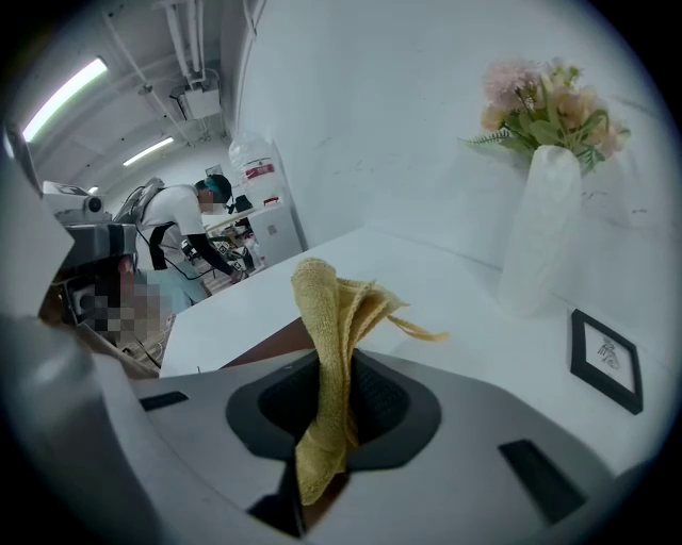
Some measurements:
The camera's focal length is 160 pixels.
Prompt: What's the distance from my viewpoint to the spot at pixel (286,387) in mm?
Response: 64

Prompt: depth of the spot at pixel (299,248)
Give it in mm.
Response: 1203

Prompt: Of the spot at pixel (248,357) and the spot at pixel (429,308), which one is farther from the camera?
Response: spot at pixel (429,308)

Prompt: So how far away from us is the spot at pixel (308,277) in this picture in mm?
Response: 109

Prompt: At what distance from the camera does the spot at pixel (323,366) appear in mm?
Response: 90

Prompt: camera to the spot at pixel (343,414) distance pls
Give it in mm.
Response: 81

